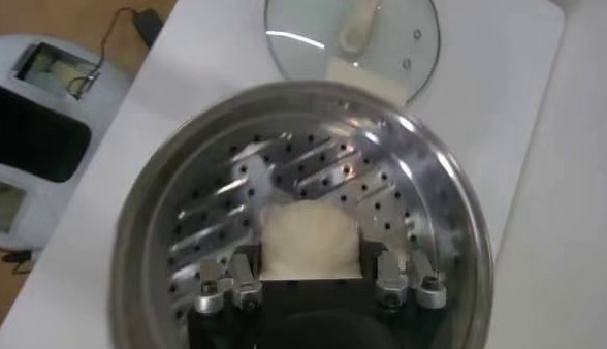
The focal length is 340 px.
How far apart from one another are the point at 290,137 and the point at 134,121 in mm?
245

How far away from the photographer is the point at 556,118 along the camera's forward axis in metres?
0.561

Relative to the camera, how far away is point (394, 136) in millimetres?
318

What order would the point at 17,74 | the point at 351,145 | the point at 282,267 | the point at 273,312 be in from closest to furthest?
1. the point at 273,312
2. the point at 282,267
3. the point at 351,145
4. the point at 17,74

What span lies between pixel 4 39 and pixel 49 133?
1.217 ft

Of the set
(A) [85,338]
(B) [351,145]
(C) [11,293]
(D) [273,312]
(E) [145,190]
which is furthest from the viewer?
(C) [11,293]

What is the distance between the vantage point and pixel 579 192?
466 millimetres

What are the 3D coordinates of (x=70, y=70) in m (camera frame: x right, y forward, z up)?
(-0.710, 1.026, 0.316)

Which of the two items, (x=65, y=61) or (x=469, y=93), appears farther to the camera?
(x=65, y=61)

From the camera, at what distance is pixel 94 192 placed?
43.7 centimetres

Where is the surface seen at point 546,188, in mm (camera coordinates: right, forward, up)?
(375, 521, -22)

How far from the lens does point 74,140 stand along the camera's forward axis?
2.877 feet

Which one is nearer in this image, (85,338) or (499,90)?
(85,338)

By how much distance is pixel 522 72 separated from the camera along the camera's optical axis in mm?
579

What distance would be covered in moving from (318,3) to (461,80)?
0.858 feet

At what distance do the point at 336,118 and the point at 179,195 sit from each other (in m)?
0.166

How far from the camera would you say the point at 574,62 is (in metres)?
0.581

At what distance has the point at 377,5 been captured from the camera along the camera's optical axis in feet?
1.548

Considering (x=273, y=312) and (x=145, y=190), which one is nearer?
(x=273, y=312)

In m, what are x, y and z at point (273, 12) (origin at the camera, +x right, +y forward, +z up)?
(-0.045, 0.508, 0.241)

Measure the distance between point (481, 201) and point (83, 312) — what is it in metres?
0.581

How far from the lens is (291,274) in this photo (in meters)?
0.212

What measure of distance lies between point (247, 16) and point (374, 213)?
1.149 feet
